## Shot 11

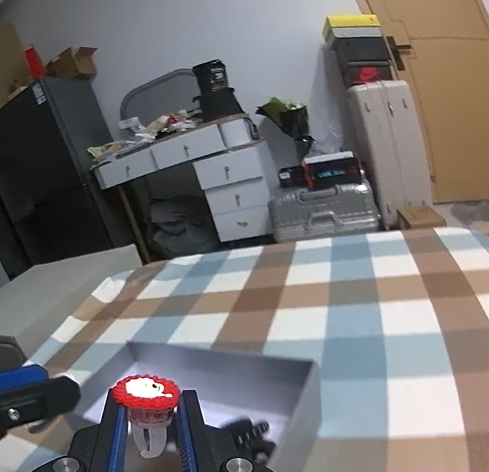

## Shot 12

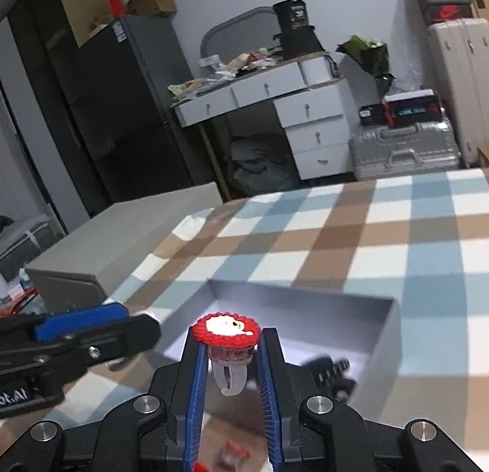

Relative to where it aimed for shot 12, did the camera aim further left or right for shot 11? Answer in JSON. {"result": "right"}
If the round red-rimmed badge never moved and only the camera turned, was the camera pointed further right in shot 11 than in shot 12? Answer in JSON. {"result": "yes"}
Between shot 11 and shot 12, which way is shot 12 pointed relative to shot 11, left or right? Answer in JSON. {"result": "left"}
